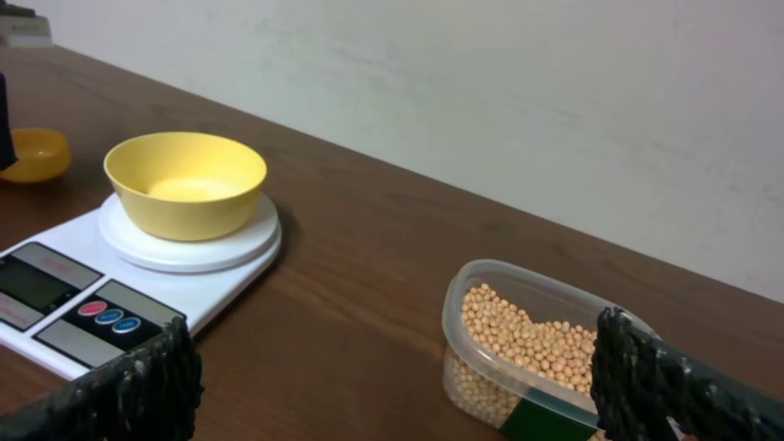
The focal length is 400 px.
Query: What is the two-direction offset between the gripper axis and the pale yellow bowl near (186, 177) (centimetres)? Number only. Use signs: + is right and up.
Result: [-18.3, -4.2]
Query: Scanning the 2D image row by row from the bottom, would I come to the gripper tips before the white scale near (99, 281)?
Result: yes
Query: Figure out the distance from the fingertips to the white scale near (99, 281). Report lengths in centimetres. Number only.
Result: 27.6
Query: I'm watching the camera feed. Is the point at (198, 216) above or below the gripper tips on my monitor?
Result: above
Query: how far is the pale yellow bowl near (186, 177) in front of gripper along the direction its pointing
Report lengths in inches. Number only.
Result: 10.5
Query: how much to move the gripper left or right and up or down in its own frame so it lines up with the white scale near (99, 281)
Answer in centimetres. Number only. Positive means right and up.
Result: [-20.6, -8.6]
